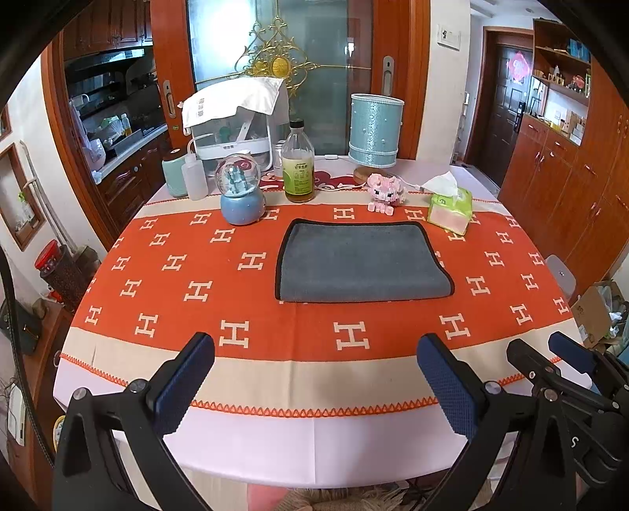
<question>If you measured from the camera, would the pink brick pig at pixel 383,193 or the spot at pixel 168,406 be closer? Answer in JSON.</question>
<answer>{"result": "spot at pixel 168,406"}</answer>
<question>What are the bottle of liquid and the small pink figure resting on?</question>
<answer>A table covered with a patterned cloth</answer>
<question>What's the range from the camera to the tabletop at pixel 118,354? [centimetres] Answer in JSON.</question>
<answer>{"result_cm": 29.8}</answer>
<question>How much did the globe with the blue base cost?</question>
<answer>The photo doesn't show what the globe cost, so I can't tell.</answer>
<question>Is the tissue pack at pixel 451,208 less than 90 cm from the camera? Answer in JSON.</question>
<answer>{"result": true}</answer>
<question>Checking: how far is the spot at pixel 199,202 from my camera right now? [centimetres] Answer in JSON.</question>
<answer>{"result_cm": 60.0}</answer>
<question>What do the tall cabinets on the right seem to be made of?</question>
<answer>Reddish-brown wood</answer>
